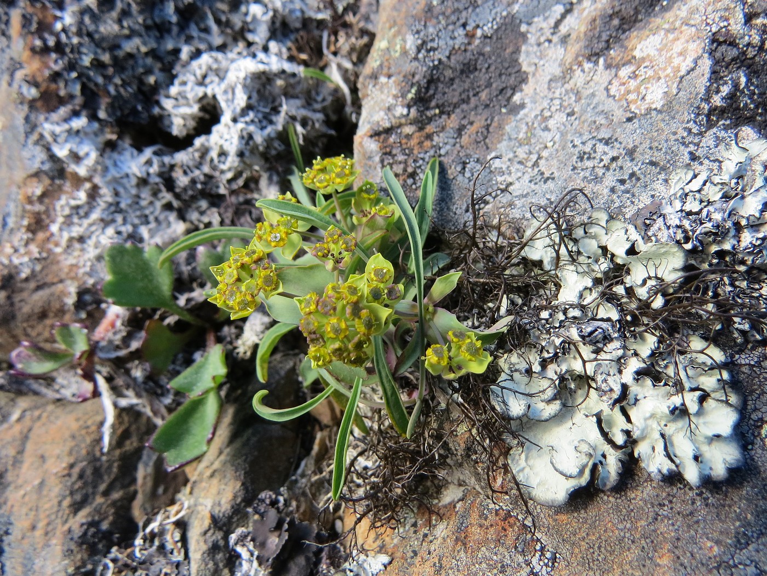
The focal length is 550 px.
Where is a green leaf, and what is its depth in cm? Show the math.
Position in the image: (416, 267)
Edge pixels: (388, 168), (411, 428)
Size in the image = √((411 − 388)² + (428 − 168)²) = 261 px
Physical size ≈ 4.5 cm
Depth = focal length × physical size ÷ size in the image = 550 × 4.5 ÷ 261 = 9.5 cm
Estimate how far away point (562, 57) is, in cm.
10.8
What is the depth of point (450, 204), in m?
0.111
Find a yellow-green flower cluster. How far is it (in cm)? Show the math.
Position in the image: (341, 325)
Edge pixels: (301, 317), (382, 332)
Size in the image = √((382 − 301)² + (332 − 317)²) = 82 px
Physical size ≈ 1.2 cm
Depth = focal length × physical size ÷ size in the image = 550 × 1.2 ÷ 82 = 8.0 cm
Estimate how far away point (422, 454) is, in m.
0.100
